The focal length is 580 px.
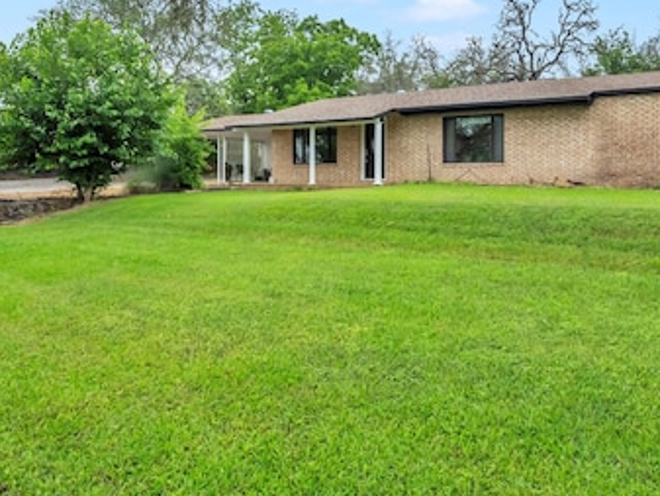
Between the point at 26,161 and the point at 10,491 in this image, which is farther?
the point at 26,161

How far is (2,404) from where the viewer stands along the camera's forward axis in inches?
148

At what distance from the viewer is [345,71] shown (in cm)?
3336

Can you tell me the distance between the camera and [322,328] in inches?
187

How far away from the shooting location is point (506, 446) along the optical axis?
2784mm

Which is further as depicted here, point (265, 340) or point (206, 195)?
point (206, 195)

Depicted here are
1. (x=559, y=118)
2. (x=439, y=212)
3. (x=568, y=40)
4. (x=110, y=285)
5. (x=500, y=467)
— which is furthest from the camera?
(x=568, y=40)

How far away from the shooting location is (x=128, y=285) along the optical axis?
21.9 feet

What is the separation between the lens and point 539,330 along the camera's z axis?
435 centimetres

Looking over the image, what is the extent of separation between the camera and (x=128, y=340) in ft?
15.7

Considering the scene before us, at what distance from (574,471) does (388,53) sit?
3637cm

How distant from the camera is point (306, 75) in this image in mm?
32834

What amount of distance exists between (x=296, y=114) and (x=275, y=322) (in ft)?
51.9

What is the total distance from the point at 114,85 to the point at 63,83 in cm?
117

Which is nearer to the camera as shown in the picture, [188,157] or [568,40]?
[188,157]

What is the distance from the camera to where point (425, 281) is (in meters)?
6.01

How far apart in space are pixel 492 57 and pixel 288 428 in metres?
31.5

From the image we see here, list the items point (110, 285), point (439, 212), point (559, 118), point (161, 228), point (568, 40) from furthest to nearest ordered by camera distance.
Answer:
point (568, 40)
point (559, 118)
point (161, 228)
point (439, 212)
point (110, 285)

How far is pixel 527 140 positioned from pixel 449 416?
12.9 metres

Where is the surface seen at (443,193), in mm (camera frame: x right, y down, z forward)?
(2431, -1169, 12074)

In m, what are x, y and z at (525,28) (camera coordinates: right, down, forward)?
(10.53, -11.82, 29.22)

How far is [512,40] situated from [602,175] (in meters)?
19.2

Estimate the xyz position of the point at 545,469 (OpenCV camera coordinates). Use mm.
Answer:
(962, 976, 2563)
